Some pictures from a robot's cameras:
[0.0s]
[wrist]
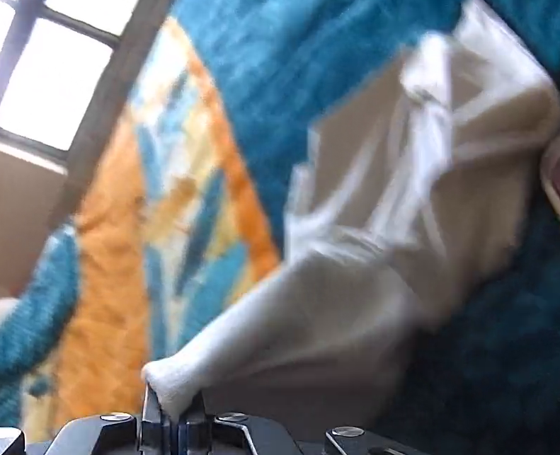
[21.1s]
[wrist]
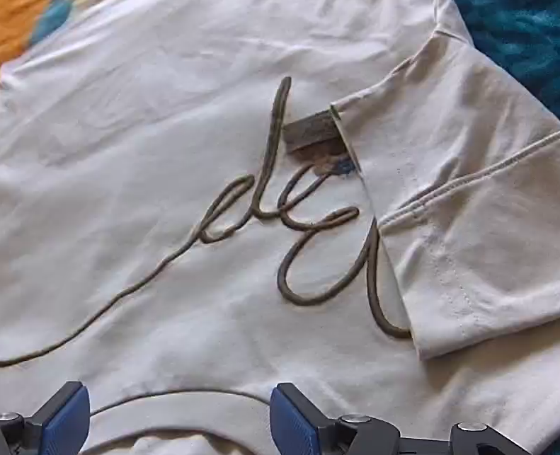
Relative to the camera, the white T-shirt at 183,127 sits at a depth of 32.5 cm.
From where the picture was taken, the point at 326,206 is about 24.9 cm away.
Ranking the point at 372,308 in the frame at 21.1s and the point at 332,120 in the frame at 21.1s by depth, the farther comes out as the point at 332,120 in the frame at 21.1s.
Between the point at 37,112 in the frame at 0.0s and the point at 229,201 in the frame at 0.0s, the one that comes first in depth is the point at 229,201 in the frame at 0.0s.
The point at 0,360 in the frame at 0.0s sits 151.9 cm from the camera.
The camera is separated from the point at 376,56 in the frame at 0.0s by 48.1 cm.
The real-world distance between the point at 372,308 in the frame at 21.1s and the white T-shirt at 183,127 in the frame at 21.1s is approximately 18.0 cm.
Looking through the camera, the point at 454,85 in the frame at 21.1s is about 25.1 cm away.
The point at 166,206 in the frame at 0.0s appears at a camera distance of 91.5 cm.
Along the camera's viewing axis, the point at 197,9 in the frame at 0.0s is 133.5 cm out.
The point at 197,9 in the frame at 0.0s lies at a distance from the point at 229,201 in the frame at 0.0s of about 87.6 cm.
